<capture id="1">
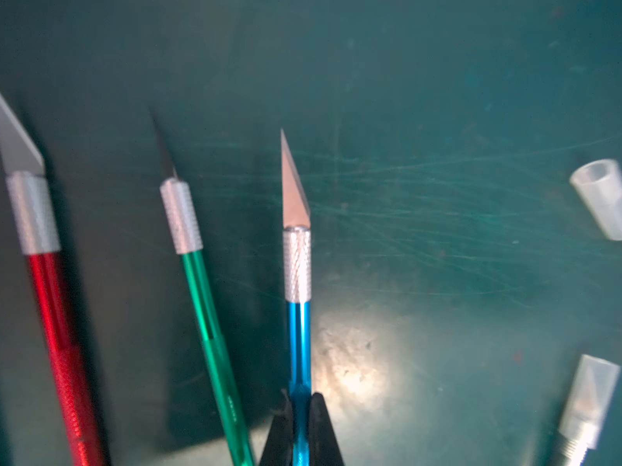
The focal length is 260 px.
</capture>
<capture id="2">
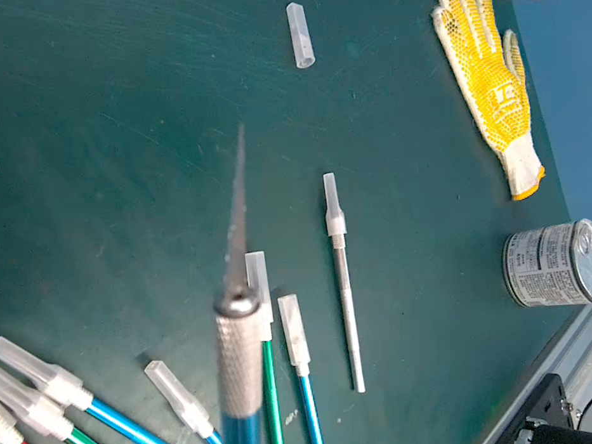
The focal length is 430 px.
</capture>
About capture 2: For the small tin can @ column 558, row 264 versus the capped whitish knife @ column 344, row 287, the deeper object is the small tin can.
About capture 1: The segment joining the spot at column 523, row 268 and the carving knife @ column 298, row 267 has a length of 4.0 inches.
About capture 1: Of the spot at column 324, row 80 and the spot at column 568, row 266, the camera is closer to the spot at column 324, row 80.
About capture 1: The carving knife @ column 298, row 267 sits 3.4 inches from the camera.
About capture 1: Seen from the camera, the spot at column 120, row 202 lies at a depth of 3.0 inches.
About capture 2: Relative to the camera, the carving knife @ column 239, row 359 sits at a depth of 2.7 inches.
